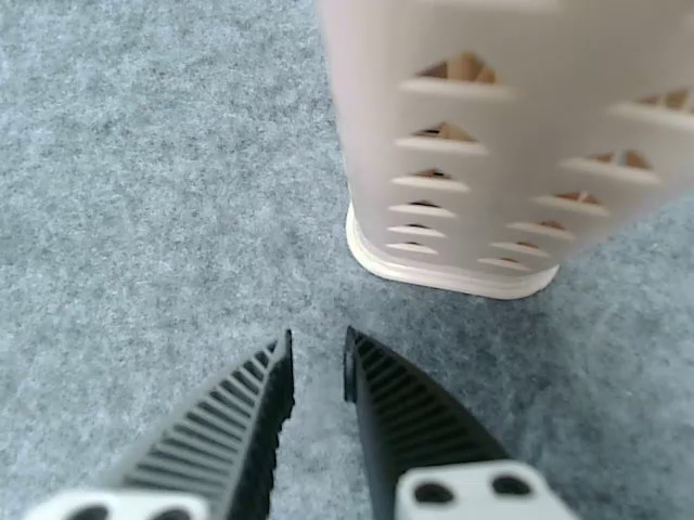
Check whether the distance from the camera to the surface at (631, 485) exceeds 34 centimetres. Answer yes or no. No
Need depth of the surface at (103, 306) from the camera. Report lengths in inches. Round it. 6 inches
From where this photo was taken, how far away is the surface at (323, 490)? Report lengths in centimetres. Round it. 14 centimetres
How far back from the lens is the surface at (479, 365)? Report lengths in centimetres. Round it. 15 centimetres
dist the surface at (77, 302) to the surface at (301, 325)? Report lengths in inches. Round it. 3 inches
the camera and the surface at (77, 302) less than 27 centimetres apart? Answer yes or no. Yes
